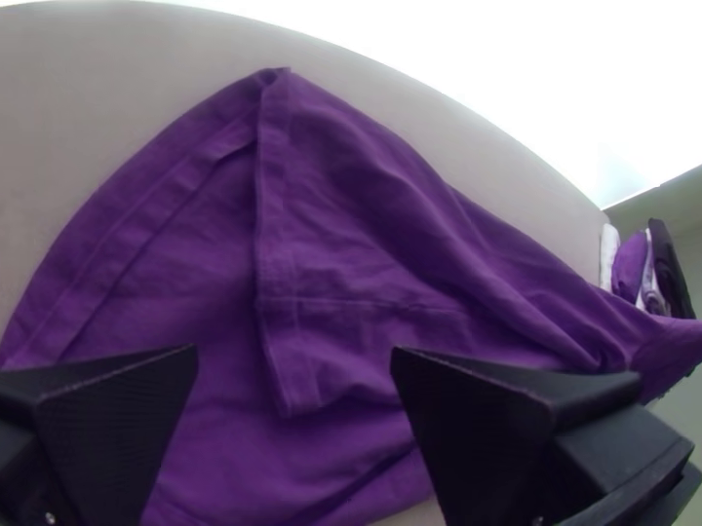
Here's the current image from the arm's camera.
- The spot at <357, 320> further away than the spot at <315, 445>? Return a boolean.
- True
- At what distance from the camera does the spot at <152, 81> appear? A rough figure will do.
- Close to 6 inches.
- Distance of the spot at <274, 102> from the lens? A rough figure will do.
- The spot at <274, 102> sits about 7 inches away.
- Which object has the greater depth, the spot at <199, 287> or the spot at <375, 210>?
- The spot at <375, 210>.
